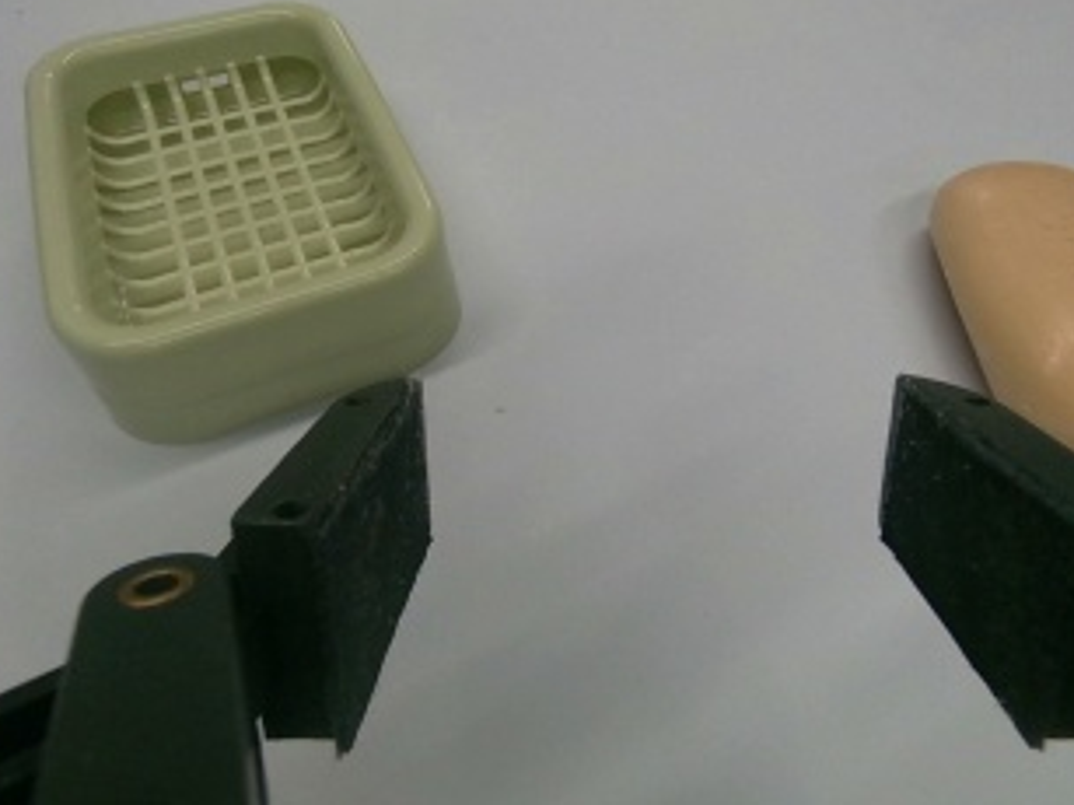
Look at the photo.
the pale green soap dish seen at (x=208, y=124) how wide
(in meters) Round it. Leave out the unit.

0.08

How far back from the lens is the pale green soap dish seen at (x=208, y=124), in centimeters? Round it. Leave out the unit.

22

